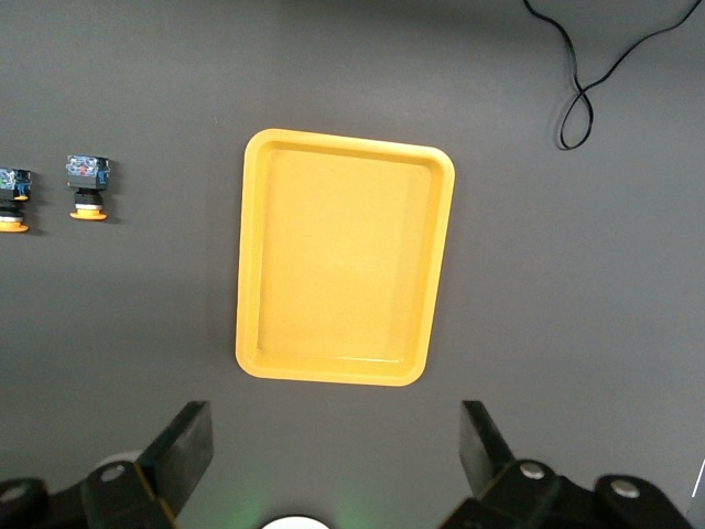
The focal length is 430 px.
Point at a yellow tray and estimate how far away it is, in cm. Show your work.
Position in the image: (346, 214)
Endpoints: (325, 380), (352, 138)
Size in pixels = sqrt((352 - 325)**2 + (380 - 138)**2) = 244 px
True size ~ 33.2 cm
Distance from the camera = focal length * true size / size in pixels = 430 * 33.2 / 244 = 58.5 cm
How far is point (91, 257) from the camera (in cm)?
56.8
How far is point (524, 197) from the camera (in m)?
0.589
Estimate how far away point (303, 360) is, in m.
0.615
